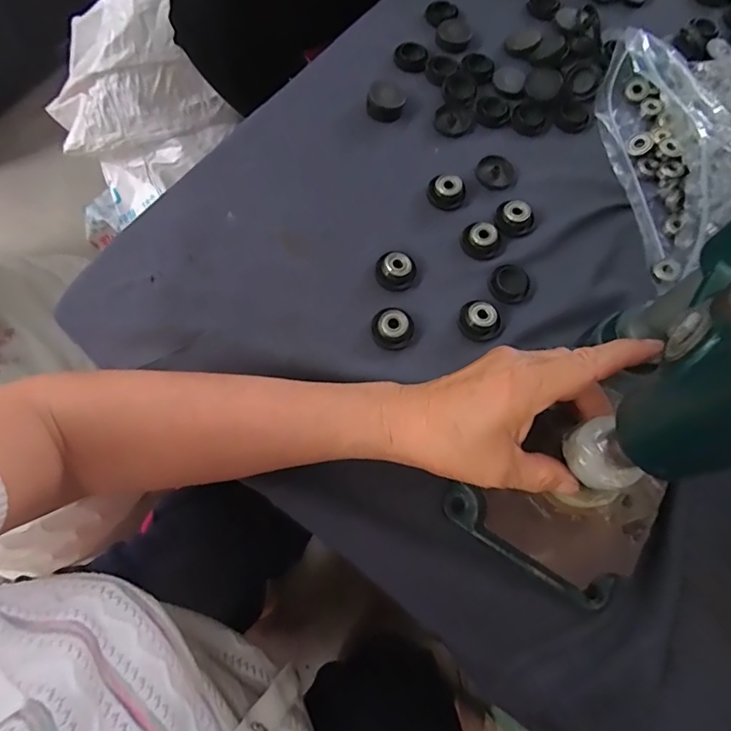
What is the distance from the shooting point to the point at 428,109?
0.461 meters

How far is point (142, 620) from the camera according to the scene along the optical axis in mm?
265

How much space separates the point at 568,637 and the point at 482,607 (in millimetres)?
54

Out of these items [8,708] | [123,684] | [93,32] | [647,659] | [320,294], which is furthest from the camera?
[93,32]

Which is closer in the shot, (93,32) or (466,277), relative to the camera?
(466,277)

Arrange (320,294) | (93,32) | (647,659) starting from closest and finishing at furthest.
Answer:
(647,659)
(320,294)
(93,32)

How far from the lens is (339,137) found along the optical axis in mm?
446

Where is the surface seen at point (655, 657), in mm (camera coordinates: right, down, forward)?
(174, 175, 299)

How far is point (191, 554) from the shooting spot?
412 millimetres

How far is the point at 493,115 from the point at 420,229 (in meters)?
0.145

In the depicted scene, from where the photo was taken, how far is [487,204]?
0.427 m

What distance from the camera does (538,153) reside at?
450 mm

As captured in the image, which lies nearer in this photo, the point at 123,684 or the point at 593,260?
the point at 123,684

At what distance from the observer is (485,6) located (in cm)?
53.7

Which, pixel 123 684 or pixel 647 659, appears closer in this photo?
pixel 123 684

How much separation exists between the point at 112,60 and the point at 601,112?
60.3 centimetres

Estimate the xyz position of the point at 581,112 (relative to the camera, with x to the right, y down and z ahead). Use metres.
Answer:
(0.201, -0.236, 0.465)

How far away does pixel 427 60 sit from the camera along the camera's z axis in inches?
18.86

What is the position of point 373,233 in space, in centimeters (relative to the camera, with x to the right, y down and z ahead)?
(0.7, -10.9, 41.2)

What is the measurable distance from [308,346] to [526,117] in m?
0.304

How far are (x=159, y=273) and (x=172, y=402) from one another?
0.432 ft

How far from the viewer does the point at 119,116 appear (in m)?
0.692

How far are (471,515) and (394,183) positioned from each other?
0.279 metres
